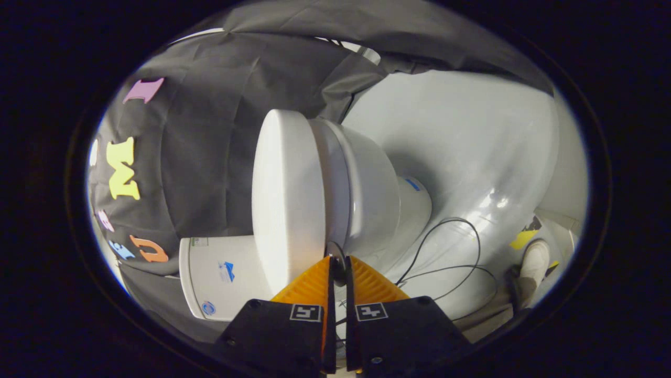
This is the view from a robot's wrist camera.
What's the length of the vector from the pale grey floor at (472, 136) to the white cistern at (220, 273) (cm)?
About 86.6 cm
What's the length of the vector from the surface at (229, 185) to the surface at (467, 132) (cm)?
About 115.5 cm
What's the length of the vector from the surface at (205, 223) to the surface at (444, 199) (cm)?
About 128.1 cm
What's the length of the vector from the surface at (403, 304) to the surface at (205, 160) (cm)?
About 100.9 cm
Tell which is farther away: the pale grey floor at (472, 136) or the surface at (205, 160).
The surface at (205, 160)
